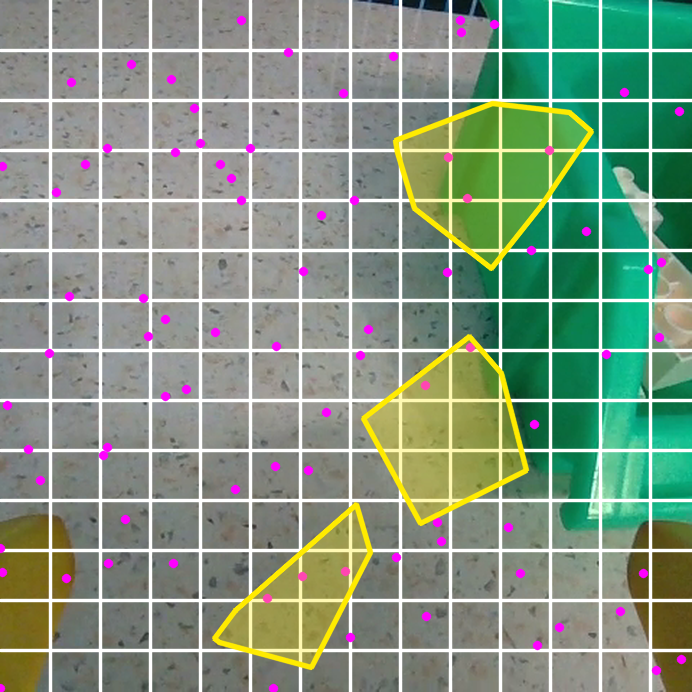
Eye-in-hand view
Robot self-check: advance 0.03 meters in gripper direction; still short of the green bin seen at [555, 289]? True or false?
True.
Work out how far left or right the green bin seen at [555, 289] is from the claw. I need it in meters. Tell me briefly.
Approximately 0.053 meters to the right.
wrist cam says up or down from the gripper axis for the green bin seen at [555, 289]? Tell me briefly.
Looks like up.
